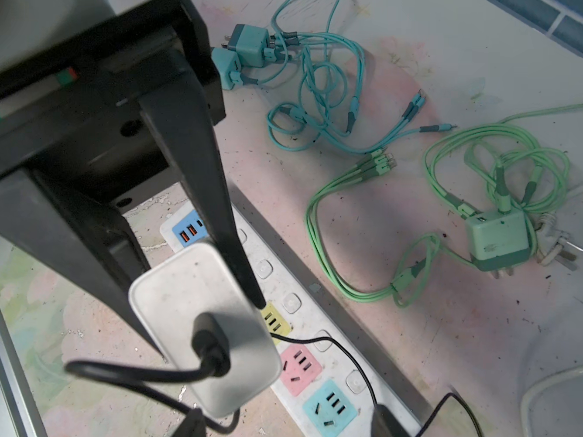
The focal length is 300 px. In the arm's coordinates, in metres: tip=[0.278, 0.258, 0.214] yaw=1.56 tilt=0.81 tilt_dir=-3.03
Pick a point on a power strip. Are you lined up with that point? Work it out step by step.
Power strip: at (330, 405)
Spot straight below the gripper: (305, 385)
Gap right in the picture ≈ 0.020 m
Gap up in the picture ≈ -0.015 m
Picture right, in the arm's axes = (cos(yaw), sin(yaw)) = (cos(1.56), sin(1.56)) = (0.011, 1.000)
Picture up, in the arm's axes = (-sin(yaw), cos(yaw)) = (-1.000, 0.011)
Move = gap right × picture right + gap up × picture up = 0.020 × (0.011, 1.000) + (-0.015) × (-1.000, 0.011) = (0.015, 0.020) m
New position = tip + move = (0.278, 0.258) + (0.015, 0.020) = (0.293, 0.278) m
Distance to move = √(0.015² + 0.020²) = 0.025 m
Lined up (within 0.02 m)? 0.025 ≥ 0.02, so no
